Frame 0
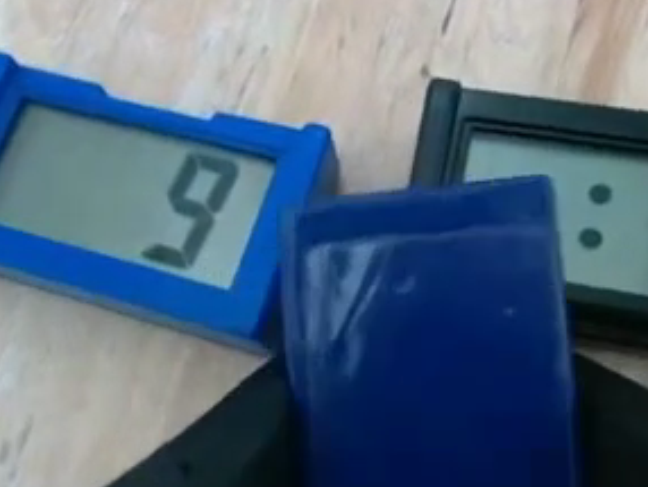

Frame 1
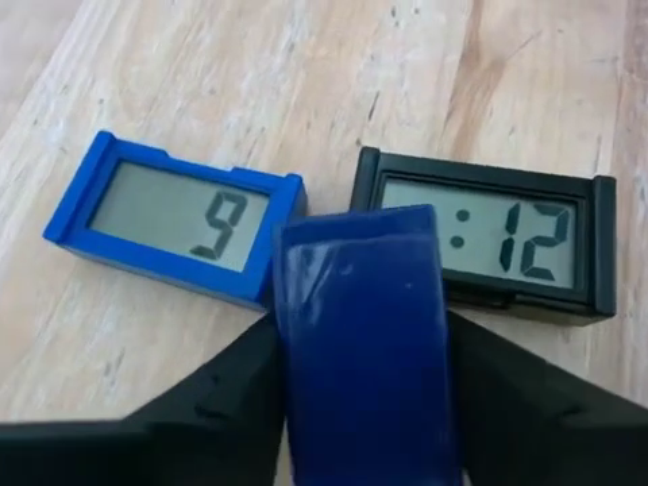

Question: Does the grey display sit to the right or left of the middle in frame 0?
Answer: Left

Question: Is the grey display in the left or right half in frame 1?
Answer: Left

